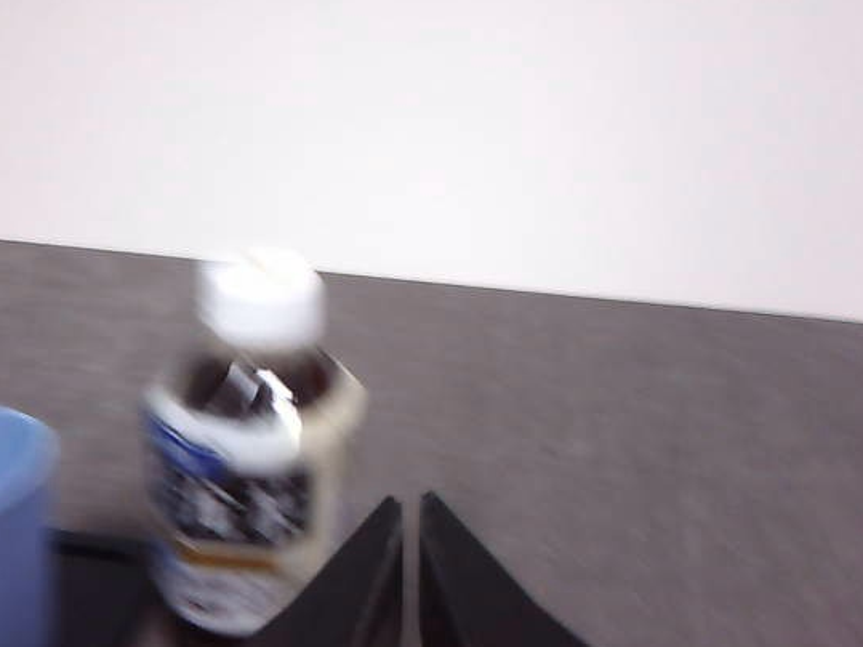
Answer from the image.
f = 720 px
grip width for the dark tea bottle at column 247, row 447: 5.8 centimeters
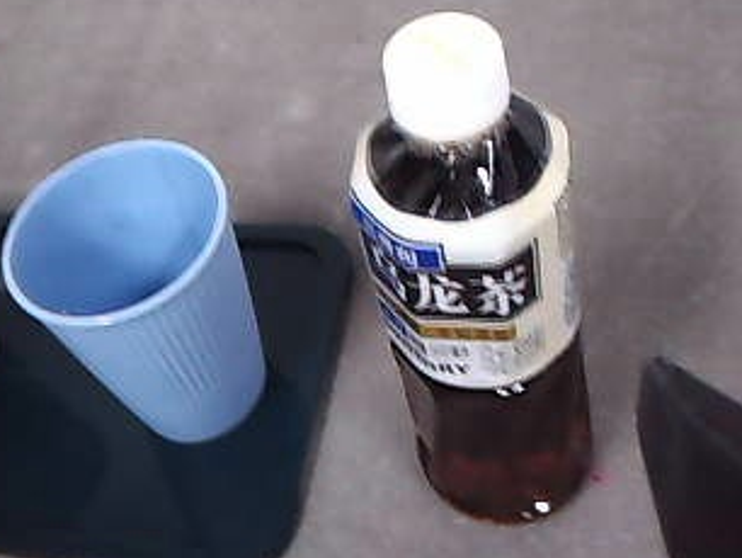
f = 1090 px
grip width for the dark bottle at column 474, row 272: 5.6 centimeters
